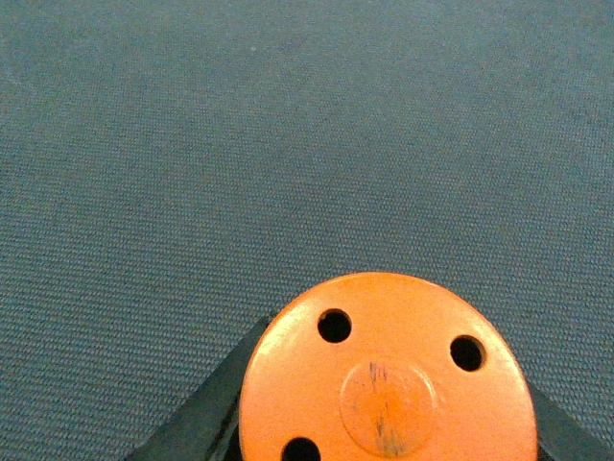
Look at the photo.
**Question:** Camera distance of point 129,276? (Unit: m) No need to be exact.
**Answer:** 0.16

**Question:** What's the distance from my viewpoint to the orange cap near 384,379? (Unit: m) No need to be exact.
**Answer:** 0.07

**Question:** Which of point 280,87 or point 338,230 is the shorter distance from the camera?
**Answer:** point 338,230

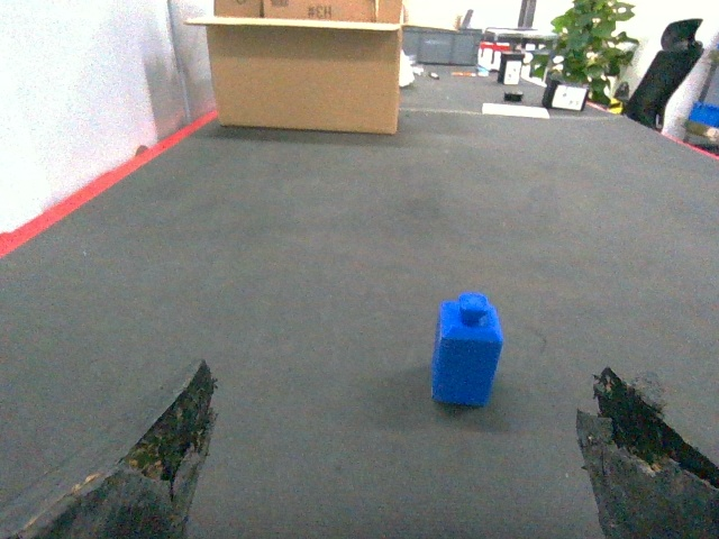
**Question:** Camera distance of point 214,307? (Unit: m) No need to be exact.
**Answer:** 0.48

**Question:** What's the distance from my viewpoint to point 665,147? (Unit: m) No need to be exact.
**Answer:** 1.17

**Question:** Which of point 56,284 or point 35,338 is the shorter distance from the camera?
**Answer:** point 35,338

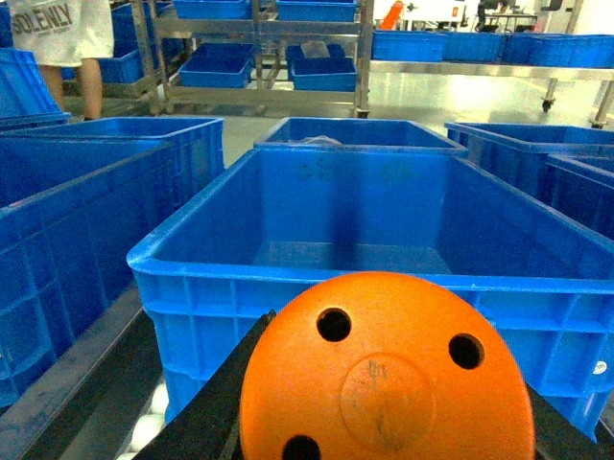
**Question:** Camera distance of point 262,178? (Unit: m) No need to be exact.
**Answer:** 0.61

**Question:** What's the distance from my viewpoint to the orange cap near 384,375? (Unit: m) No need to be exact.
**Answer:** 0.06

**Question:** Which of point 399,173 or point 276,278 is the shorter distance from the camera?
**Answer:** point 276,278

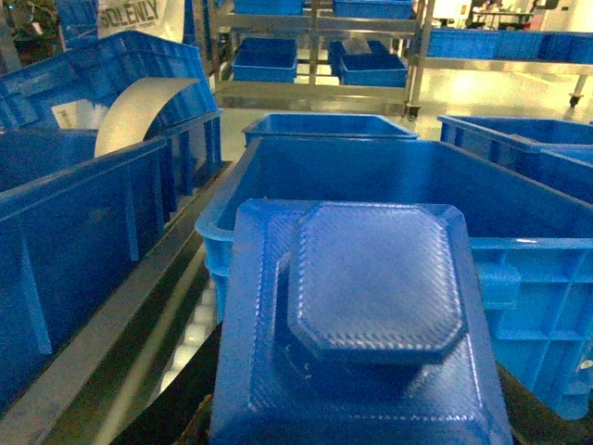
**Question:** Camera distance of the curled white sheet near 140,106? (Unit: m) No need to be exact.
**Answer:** 0.57

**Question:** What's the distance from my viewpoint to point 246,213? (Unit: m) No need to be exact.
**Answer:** 0.07

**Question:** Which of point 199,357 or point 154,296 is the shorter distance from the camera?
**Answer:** point 199,357

